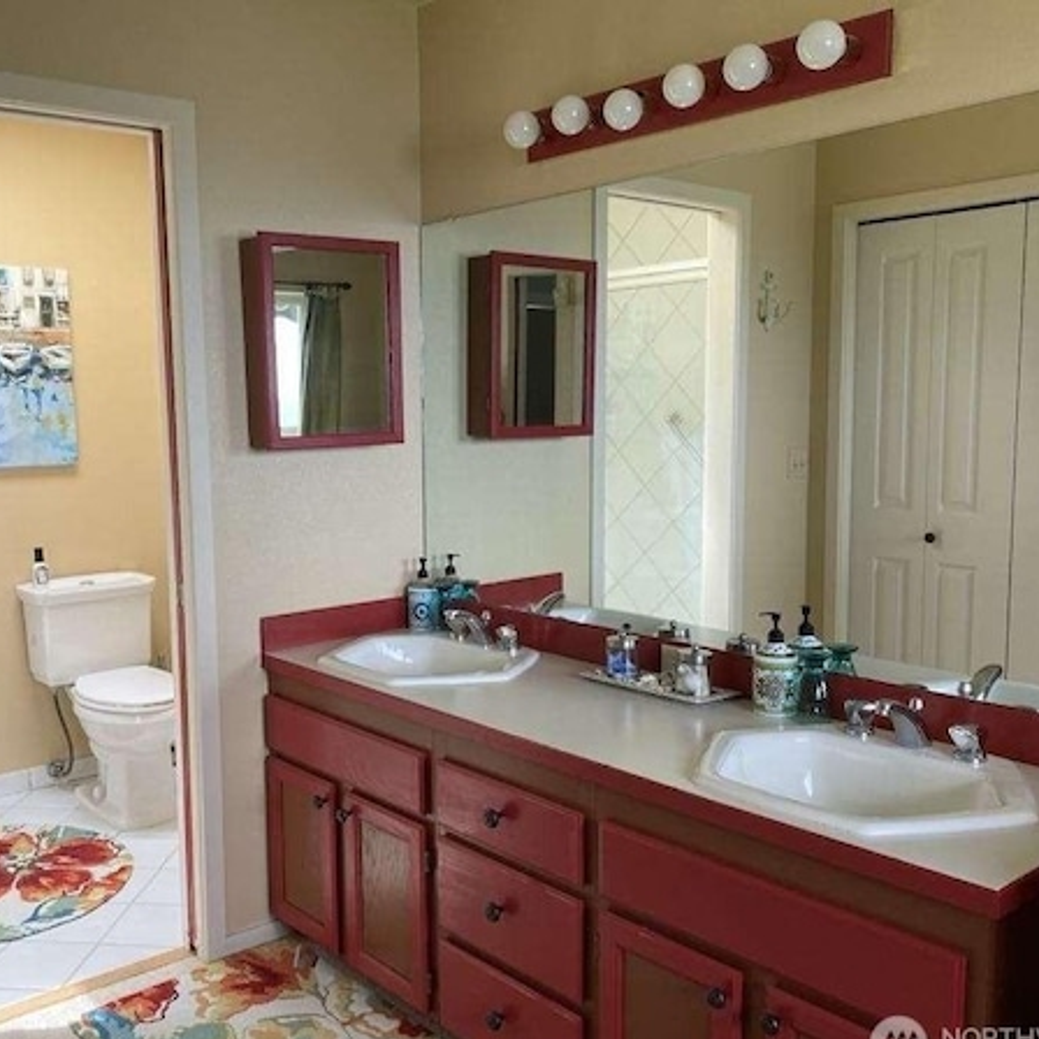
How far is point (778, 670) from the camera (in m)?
2.23
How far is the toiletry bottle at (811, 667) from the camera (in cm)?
223.0
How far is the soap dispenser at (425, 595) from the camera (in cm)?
310.4
